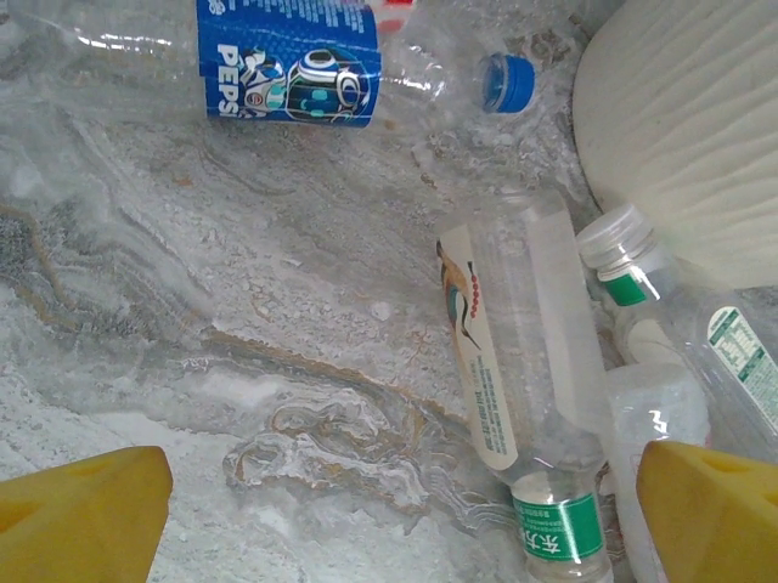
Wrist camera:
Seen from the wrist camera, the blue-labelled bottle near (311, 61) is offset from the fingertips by 4.0 centimeters left.
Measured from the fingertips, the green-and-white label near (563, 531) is 16.8 centimeters away.
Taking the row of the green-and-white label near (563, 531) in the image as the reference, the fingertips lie above it.
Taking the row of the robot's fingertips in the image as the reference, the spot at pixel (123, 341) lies above it.
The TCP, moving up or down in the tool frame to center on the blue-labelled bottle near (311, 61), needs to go 7.3 centimeters up.
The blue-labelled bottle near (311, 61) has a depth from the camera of 20.8 centimeters.
